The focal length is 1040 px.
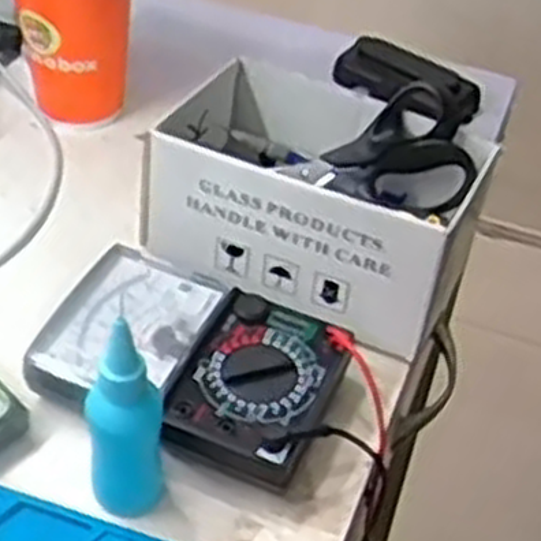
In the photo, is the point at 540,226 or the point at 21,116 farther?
the point at 540,226

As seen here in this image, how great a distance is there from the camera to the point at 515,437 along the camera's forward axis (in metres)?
1.507

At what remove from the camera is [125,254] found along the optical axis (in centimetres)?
59.3

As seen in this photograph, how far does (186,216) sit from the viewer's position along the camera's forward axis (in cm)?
59.7

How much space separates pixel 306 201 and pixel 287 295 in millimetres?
72

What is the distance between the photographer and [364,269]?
0.564 m

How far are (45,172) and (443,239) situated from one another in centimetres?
29.7

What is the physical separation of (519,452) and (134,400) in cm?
112.6

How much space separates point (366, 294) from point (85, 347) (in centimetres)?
15.6

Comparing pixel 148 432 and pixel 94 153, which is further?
pixel 94 153

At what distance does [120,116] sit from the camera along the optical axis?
0.758 m

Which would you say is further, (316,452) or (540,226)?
(540,226)

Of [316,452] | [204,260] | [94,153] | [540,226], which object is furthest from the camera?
[540,226]

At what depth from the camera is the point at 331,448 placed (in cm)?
54.1

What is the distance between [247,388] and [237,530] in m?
0.071

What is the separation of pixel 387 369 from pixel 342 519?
105 mm

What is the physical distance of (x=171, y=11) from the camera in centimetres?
83.1

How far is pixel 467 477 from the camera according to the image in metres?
1.464

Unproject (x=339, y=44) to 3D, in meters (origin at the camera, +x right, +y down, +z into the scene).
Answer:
(0.054, -0.177, 0.820)

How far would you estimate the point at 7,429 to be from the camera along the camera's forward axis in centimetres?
52.7

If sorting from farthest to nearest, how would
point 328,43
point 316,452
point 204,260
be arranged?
point 328,43 > point 204,260 > point 316,452

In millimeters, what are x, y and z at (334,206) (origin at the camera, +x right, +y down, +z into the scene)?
(33, -33, 547)

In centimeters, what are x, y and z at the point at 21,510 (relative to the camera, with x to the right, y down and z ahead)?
(-12.1, 11.7, 50.2)
